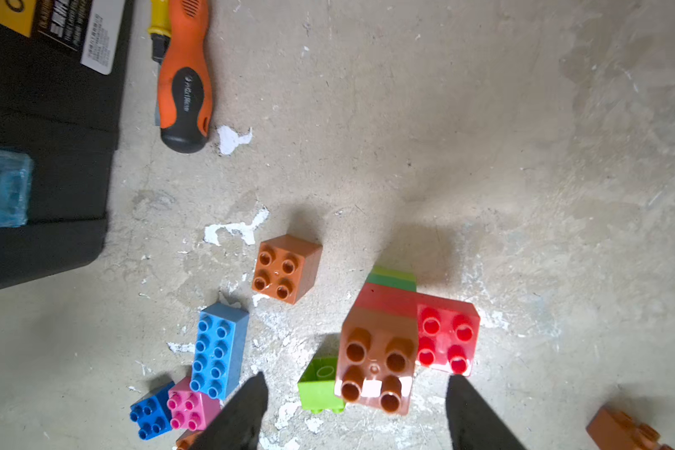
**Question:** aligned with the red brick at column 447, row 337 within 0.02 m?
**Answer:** no

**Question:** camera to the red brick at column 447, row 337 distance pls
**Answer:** 0.148 m

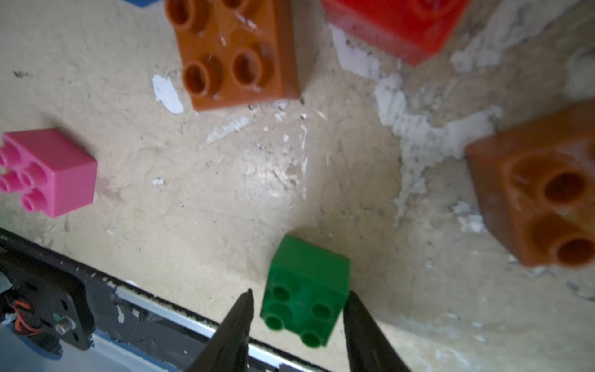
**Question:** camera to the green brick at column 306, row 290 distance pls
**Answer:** 0.082 m

